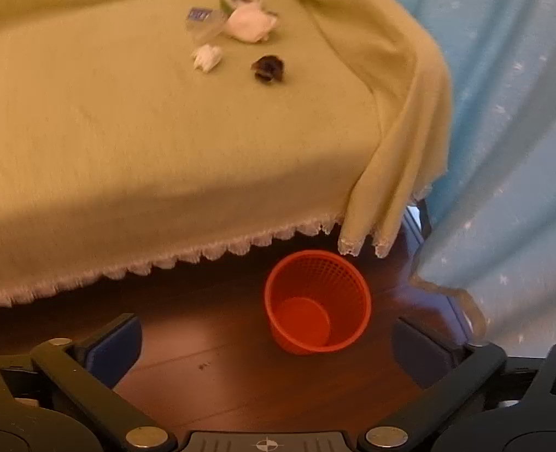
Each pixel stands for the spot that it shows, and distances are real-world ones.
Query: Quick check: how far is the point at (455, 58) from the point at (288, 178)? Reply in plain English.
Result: It's about 0.346 m.
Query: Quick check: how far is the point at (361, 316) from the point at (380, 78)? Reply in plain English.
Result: It's about 0.453 m.
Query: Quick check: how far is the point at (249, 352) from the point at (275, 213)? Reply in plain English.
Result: It's about 0.334 m.
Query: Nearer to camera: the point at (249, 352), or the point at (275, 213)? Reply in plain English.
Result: The closer one is the point at (275, 213).
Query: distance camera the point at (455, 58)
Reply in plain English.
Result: About 0.584 m.
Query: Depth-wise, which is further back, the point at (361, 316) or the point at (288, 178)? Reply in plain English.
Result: The point at (361, 316), I'd say.
